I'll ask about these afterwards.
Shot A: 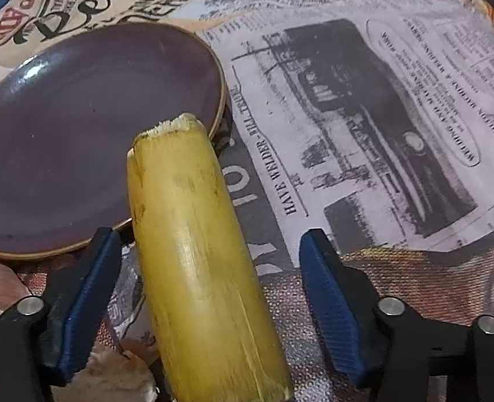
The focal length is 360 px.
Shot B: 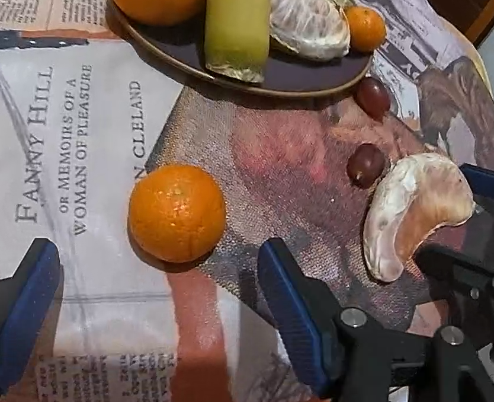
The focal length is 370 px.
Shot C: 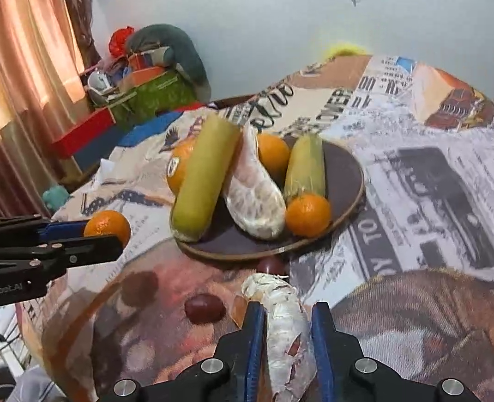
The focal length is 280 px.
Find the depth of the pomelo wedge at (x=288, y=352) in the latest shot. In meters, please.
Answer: 0.092m
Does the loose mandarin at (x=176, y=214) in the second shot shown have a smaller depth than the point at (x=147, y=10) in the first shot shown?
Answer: yes
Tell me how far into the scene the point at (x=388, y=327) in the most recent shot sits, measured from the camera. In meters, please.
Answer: 0.140m
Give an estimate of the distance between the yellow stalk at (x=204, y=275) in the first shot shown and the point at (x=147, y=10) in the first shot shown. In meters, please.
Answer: 0.320m
